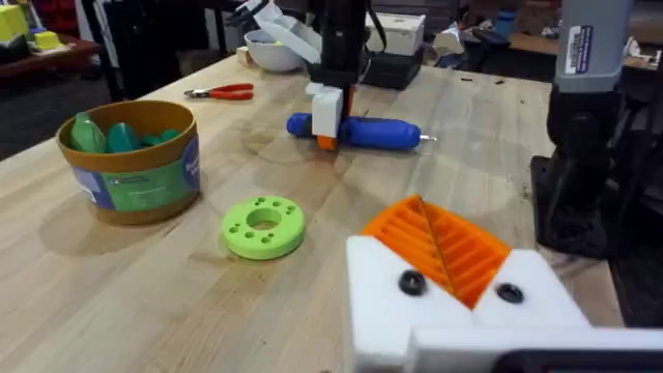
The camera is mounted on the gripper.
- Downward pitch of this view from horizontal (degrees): 35 deg
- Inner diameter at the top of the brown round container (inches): 5.2 in
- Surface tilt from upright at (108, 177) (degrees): 5 deg
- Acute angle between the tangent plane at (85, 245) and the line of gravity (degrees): 90 deg
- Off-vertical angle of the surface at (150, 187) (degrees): 5 deg
